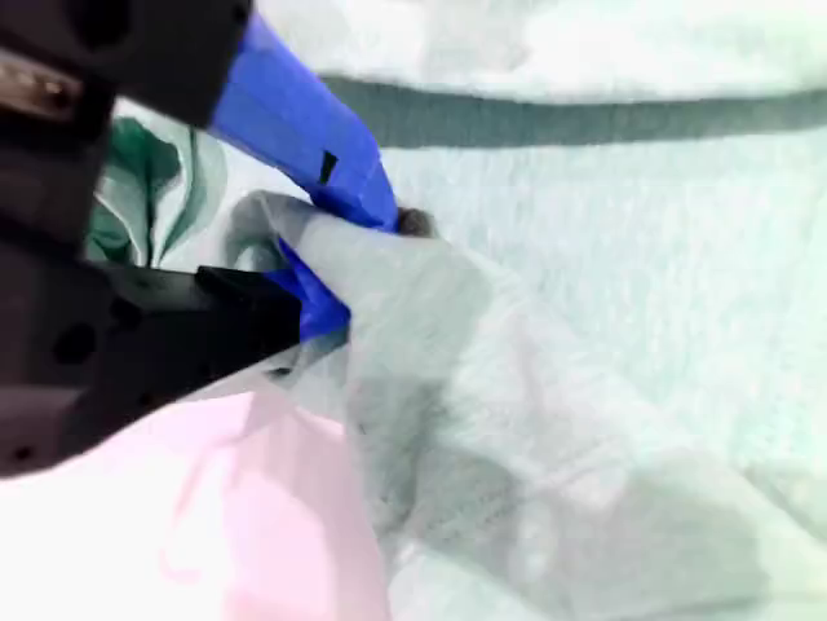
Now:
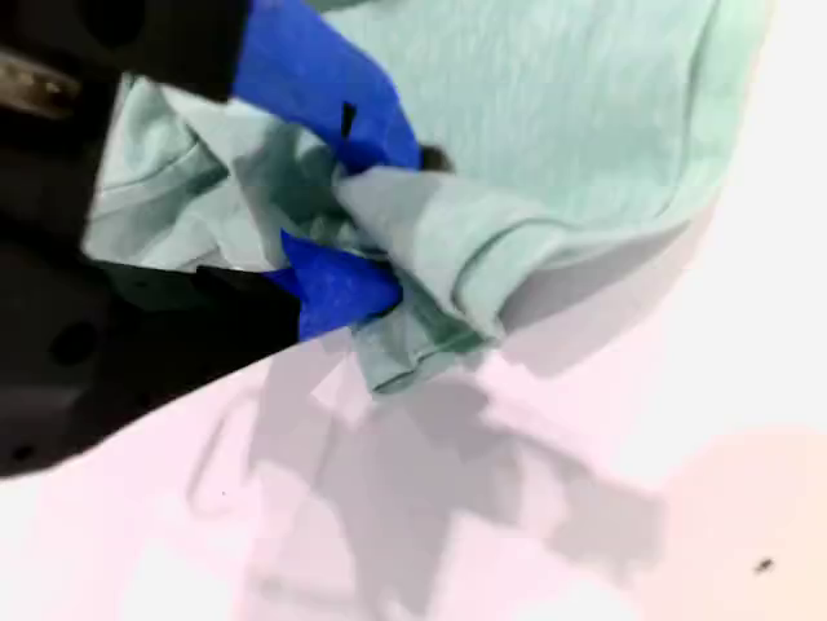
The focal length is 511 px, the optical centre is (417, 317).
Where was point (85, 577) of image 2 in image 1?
out of view
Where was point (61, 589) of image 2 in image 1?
out of view
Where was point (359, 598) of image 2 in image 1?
out of view
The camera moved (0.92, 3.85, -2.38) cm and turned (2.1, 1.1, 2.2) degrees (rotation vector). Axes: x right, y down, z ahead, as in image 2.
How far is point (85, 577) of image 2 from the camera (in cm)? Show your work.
Same point in image 1: out of view, so can't triangulate
Depth by eye ≈ 18.4 cm
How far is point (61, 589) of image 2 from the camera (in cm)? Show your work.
Same point in image 1: out of view, so can't triangulate
Depth by eye ≈ 19.1 cm
